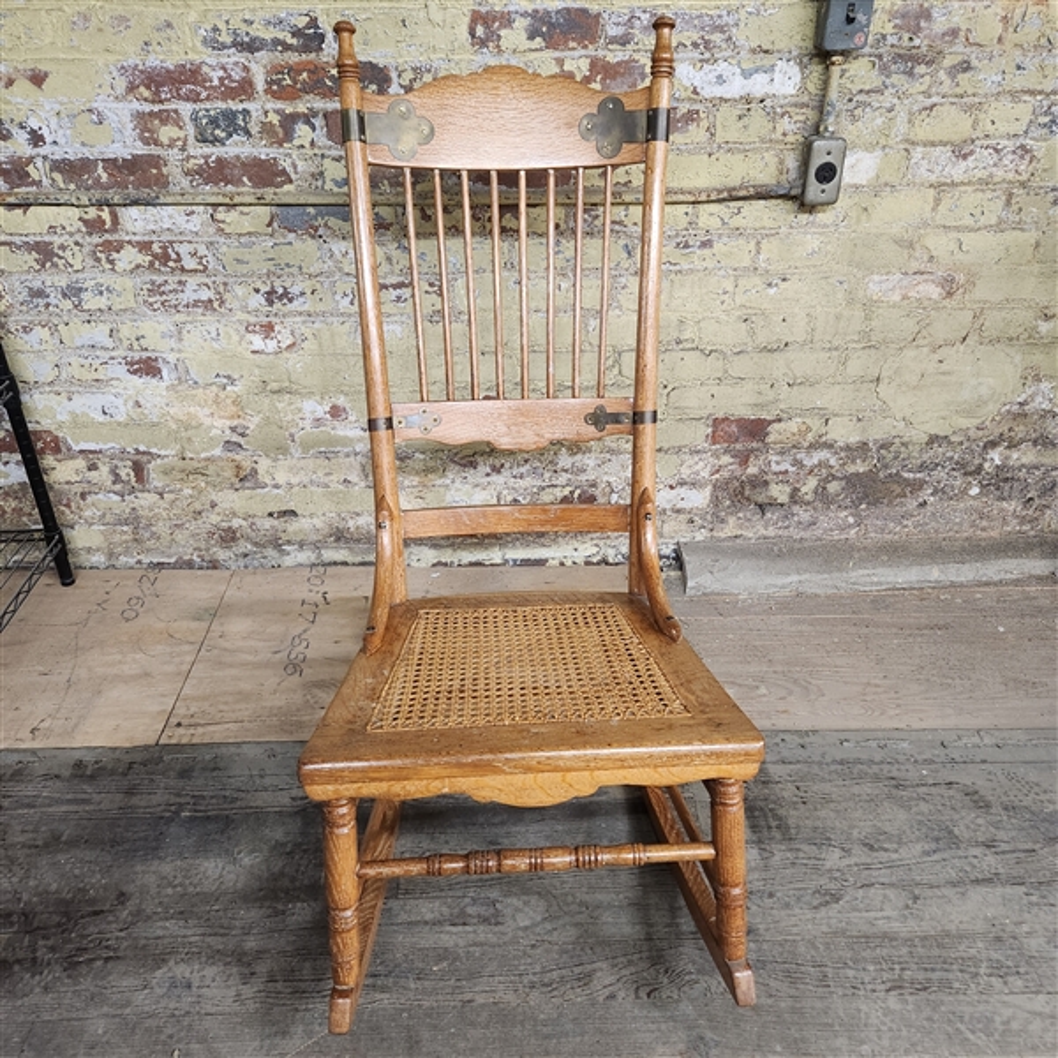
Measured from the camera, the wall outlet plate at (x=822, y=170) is 1.454 m away.
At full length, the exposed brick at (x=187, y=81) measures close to 0.192 m.
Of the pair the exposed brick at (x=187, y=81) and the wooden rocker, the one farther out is the exposed brick.
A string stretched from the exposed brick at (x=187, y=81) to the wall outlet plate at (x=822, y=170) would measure 0.959 m.
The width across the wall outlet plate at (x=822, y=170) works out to 0.057 m.
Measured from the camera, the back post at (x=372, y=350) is 1.084 m away.
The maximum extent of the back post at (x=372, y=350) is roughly 0.717 m.
